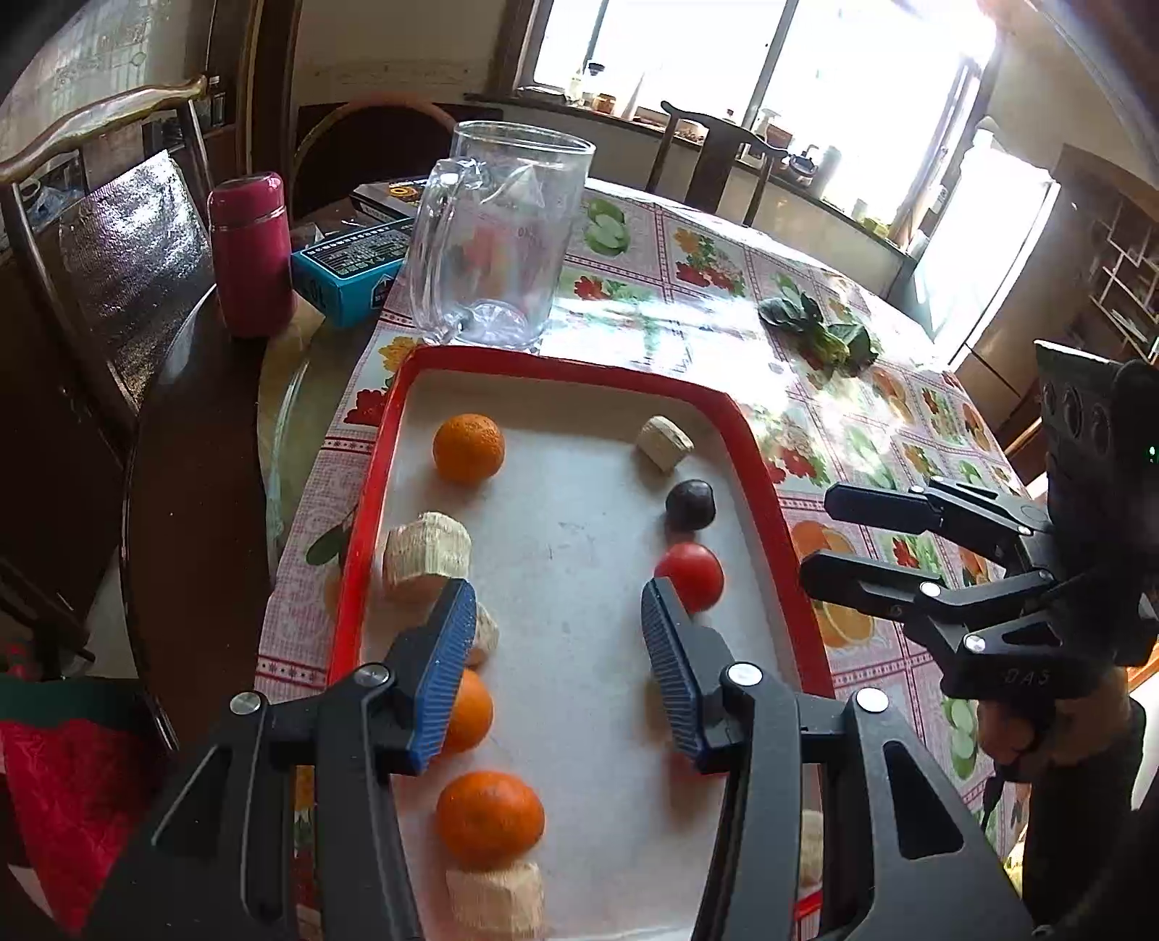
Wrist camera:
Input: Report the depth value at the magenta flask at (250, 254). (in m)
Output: 0.248
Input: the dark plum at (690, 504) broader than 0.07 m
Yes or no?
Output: no
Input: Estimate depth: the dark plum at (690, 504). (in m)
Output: 0.222
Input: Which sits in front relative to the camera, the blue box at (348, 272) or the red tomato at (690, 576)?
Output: red tomato
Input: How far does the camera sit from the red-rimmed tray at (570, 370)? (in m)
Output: 0.259
